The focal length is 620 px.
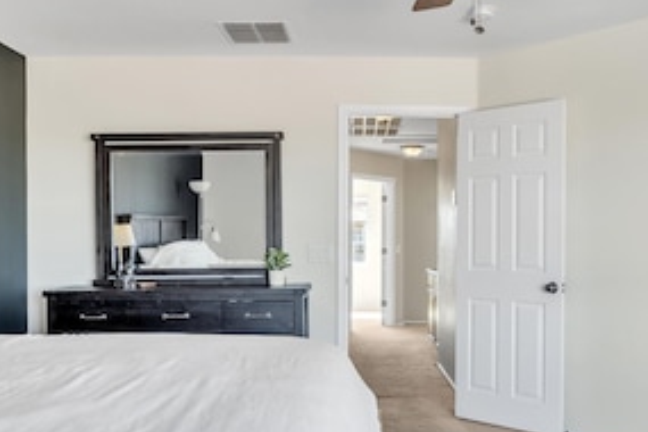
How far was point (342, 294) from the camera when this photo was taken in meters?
4.14

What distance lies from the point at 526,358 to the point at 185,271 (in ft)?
7.43

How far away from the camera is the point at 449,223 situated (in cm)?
511

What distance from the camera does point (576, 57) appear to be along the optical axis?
3.66m

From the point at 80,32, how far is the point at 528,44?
2.69 meters

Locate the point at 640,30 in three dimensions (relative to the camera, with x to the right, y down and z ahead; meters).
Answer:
(1.77, -1.03, 3.42)

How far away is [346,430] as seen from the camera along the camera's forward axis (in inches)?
54.5

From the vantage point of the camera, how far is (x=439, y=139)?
5.67 metres

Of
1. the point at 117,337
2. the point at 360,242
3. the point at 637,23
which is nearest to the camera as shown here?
the point at 117,337

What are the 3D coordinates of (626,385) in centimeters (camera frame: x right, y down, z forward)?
(173, 97, 341)

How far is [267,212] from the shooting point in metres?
4.19

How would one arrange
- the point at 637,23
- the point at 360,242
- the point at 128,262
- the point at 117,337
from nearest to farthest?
the point at 117,337 < the point at 637,23 < the point at 128,262 < the point at 360,242

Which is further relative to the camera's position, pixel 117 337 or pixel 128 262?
pixel 128 262

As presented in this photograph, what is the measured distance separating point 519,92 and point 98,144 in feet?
9.01

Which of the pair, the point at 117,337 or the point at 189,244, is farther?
the point at 189,244

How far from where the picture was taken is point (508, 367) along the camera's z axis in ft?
12.5

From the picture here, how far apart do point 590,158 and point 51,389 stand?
3122mm

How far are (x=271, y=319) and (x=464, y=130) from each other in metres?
1.73

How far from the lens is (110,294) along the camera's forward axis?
3.73 metres

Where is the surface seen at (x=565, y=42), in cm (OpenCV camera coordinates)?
(146, -104, 371)

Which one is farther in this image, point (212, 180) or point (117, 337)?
point (212, 180)

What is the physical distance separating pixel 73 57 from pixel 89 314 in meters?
1.74

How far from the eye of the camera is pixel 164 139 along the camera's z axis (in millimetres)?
4202
